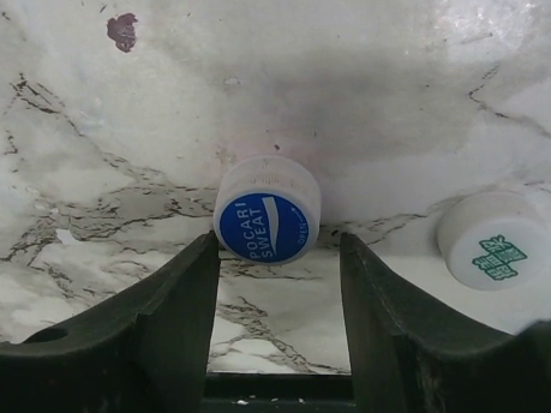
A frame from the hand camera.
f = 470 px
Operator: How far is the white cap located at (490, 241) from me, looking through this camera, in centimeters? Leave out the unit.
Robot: 13.0
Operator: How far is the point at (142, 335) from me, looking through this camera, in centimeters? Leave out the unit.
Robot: 8.1
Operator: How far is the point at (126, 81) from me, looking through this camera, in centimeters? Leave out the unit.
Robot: 12.5
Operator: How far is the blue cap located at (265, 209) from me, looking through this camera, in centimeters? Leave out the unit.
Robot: 12.6
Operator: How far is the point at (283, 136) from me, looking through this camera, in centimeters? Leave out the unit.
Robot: 13.0
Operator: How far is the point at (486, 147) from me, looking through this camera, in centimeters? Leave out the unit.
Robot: 12.6
